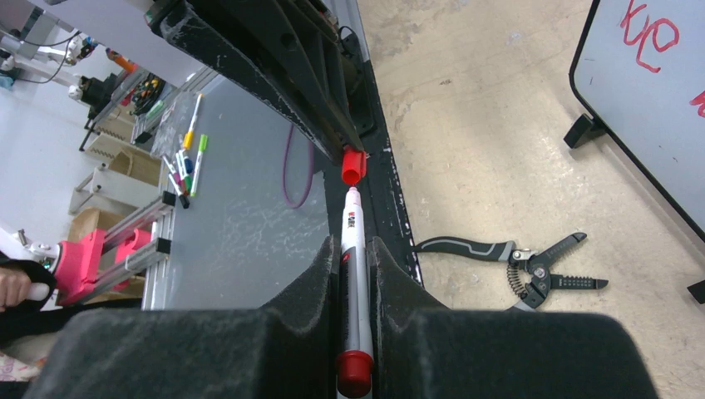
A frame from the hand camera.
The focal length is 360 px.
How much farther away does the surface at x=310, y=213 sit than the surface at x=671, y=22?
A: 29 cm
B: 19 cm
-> A: 29 cm
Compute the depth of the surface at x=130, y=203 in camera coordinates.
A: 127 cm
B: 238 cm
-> B: 238 cm
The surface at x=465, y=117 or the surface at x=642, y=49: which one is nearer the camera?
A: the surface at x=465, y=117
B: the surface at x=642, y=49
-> B: the surface at x=642, y=49
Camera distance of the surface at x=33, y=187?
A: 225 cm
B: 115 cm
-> A: 225 cm
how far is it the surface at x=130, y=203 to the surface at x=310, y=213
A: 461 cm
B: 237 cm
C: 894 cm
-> B: 237 cm
